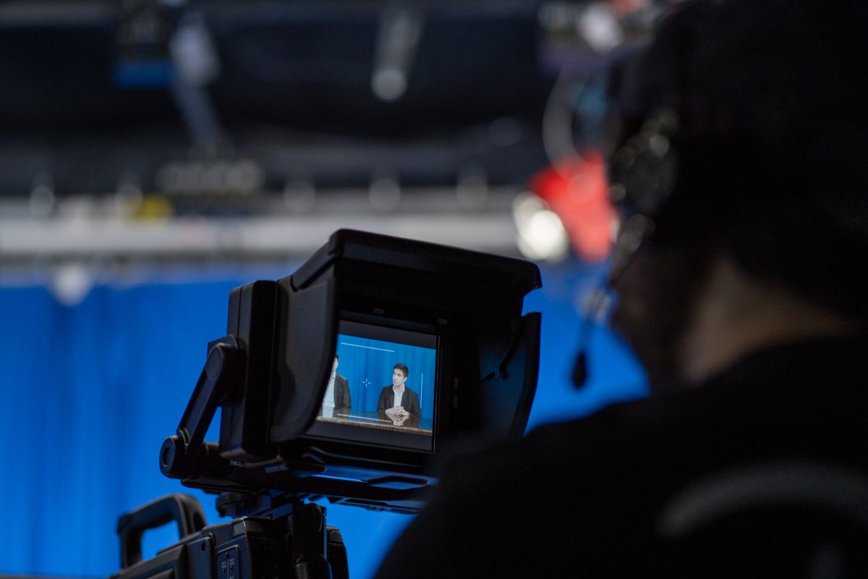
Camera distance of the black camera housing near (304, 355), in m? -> ~1.120 meters
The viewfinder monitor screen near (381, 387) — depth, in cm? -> ~119.8 centimeters
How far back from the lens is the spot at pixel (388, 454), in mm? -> ~1191 millimeters
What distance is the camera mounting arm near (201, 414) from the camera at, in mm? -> ~1182 millimeters
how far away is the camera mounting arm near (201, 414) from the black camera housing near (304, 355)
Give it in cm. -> ~11.6 centimeters
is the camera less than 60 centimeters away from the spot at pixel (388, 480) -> No
